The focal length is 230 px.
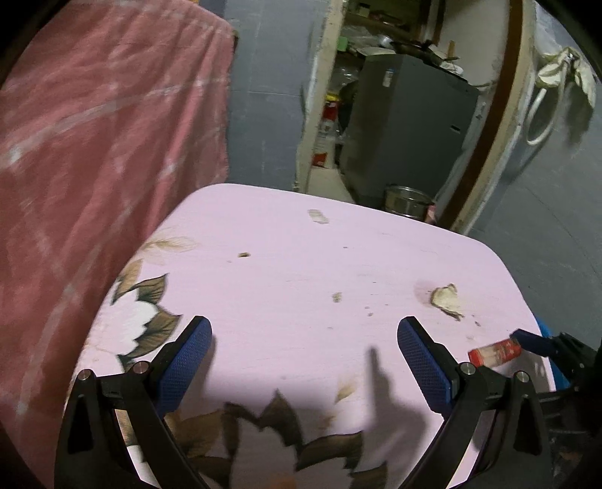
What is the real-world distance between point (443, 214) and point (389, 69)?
2.408 ft

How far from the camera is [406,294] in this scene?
0.593ft

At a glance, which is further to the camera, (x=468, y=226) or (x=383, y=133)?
(x=383, y=133)

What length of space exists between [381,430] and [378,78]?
1.272 m

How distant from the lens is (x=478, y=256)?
250 mm

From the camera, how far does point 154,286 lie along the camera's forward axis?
138mm

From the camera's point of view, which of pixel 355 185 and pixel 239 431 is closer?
pixel 239 431

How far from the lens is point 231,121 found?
531 mm

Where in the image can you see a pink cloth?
(105,132)

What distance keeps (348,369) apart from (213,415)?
0.084 metres

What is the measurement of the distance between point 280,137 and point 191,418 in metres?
0.640

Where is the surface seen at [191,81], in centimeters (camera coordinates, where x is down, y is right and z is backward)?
(-24.8, -16.0, -23.4)

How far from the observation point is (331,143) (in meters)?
1.428

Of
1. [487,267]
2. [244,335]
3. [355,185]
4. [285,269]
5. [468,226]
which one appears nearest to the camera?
[244,335]

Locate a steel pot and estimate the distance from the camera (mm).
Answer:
[406,199], 906 mm

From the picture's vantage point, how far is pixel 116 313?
0.375 ft

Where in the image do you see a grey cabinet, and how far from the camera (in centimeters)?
[406,124], 85.6 centimeters

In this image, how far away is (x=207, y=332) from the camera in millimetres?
107

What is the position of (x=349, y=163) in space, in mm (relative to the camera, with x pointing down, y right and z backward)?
(-545, 281, -1294)

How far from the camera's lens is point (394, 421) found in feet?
0.337
